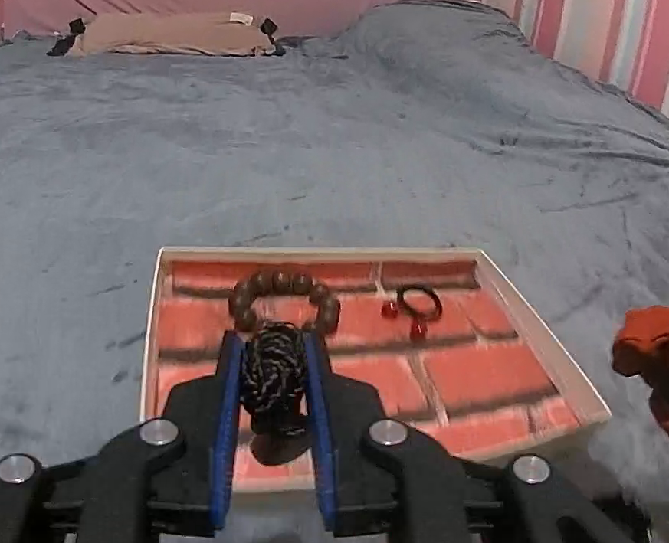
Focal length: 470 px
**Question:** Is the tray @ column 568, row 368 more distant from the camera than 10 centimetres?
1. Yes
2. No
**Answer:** 1. Yes

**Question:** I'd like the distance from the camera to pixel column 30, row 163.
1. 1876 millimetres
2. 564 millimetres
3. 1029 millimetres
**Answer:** 2. 564 millimetres

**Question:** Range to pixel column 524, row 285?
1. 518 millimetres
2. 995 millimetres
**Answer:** 1. 518 millimetres

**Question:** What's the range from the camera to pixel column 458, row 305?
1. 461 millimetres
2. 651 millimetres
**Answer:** 1. 461 millimetres

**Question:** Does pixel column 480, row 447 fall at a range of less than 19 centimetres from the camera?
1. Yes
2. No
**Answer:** 2. No

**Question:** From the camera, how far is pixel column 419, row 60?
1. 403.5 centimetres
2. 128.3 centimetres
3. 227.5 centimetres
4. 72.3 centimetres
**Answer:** 2. 128.3 centimetres

